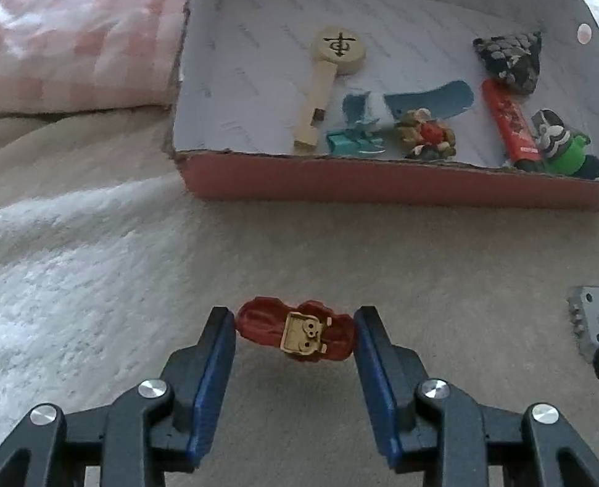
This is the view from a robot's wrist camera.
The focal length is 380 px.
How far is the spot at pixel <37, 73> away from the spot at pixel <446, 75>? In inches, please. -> 10.3 in
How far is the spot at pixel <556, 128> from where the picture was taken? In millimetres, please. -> 179 mm
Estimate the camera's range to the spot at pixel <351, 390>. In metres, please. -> 0.134 m
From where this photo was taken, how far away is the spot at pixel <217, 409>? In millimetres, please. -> 89 mm
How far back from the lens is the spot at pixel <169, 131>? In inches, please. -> 5.2 in
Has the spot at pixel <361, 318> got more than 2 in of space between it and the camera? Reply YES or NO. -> YES
